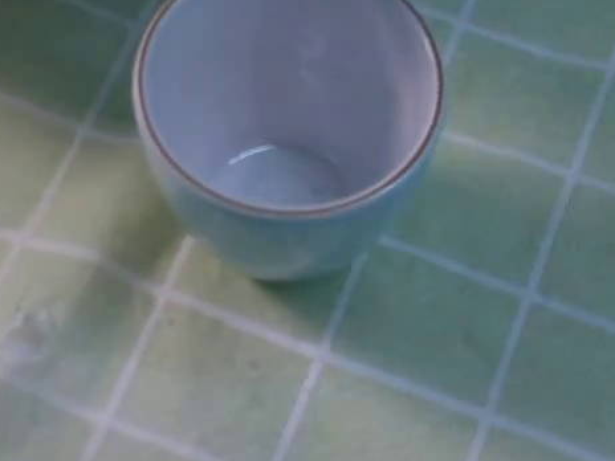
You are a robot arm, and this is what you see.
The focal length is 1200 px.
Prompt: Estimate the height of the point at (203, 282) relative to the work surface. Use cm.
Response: Roughly 0.0 cm.

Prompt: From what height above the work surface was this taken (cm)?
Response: Roughly 31.9 cm.

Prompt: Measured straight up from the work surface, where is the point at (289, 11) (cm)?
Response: Roughly 6.0 cm.

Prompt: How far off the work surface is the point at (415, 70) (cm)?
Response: Roughly 6.8 cm.

